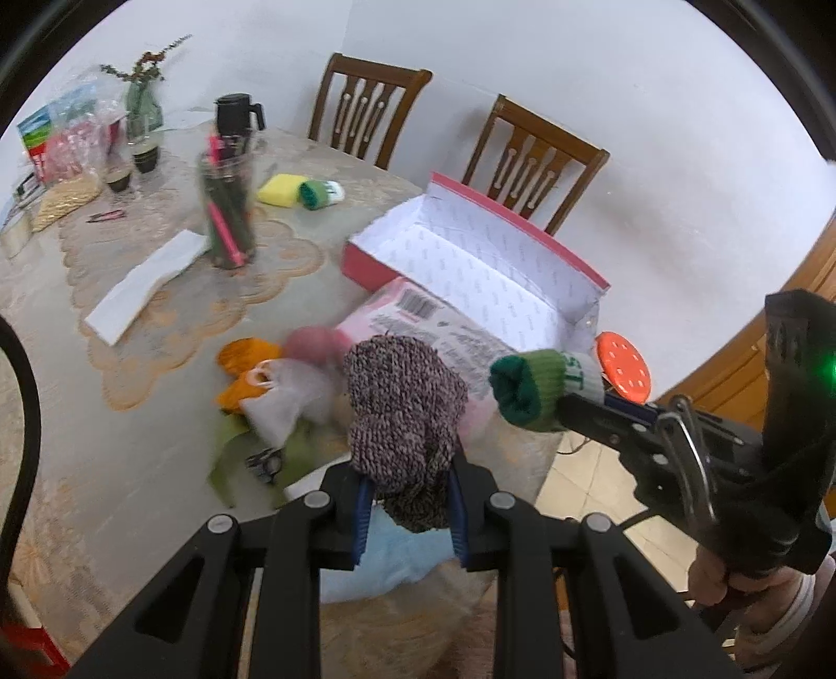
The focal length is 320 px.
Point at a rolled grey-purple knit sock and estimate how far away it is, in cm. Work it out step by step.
Location: (405, 413)
Endpoints: (348, 437), (458, 429)
Size in the image = √((458 − 348)² + (437 − 429)²) = 110 px
Real size ≈ 3.7 cm
Distance from the camera = focal length × real size ÷ size in the image = 320 × 3.7 ÷ 110 = 10.8 cm
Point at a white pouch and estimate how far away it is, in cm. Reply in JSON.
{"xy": [282, 397], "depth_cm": 21.9}
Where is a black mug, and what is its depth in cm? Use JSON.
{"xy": [238, 113], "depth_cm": 48.8}
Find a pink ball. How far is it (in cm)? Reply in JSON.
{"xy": [314, 342], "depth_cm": 25.9}
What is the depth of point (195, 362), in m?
0.253
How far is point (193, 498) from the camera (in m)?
0.192
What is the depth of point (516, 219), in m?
0.355
